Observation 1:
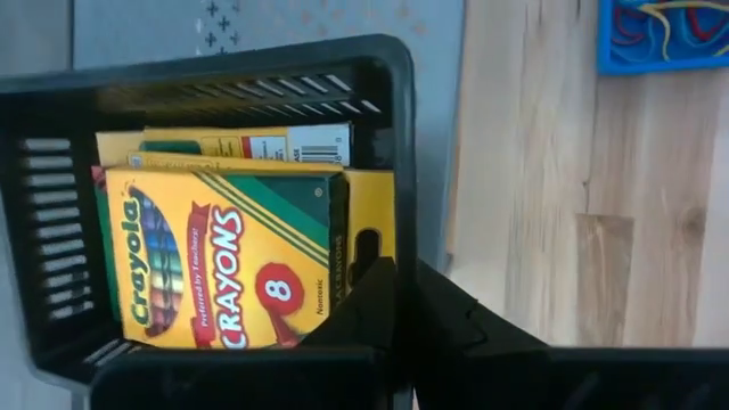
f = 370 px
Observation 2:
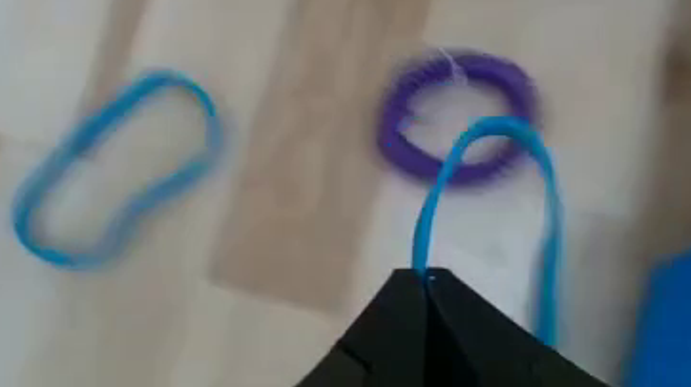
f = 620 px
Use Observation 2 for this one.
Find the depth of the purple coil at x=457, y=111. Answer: roughly 210 millimeters
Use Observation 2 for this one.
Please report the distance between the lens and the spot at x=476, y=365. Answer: roughly 70 millimeters
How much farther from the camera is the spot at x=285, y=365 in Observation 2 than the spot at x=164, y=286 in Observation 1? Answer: 55 millimeters
